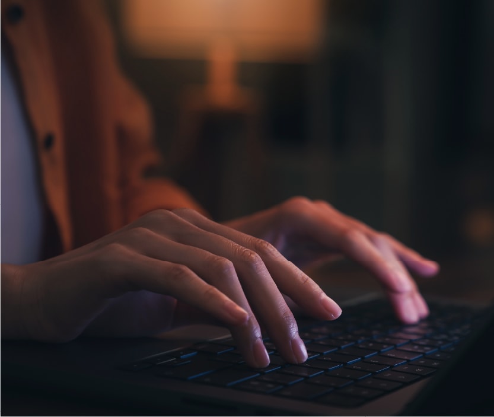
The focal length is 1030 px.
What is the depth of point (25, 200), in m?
0.793
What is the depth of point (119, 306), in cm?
60.0
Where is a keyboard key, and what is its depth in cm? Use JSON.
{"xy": [188, 369], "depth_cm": 53.3}
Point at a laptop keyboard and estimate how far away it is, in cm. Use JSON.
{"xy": [331, 359], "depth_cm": 56.3}
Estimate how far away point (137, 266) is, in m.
0.546
